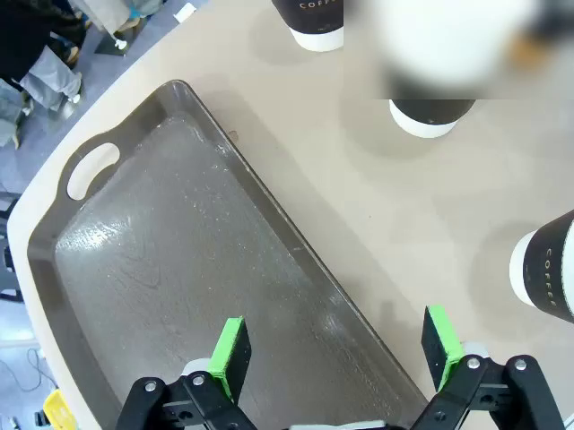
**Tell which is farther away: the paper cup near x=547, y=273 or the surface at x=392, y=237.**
surface at x=392, y=237

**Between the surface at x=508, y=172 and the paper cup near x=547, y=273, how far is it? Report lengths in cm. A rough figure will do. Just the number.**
11

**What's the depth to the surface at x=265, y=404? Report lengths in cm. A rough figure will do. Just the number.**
24

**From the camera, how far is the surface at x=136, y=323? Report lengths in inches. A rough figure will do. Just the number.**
11

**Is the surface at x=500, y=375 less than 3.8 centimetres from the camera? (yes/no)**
No

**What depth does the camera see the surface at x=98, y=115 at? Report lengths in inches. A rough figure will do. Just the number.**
14

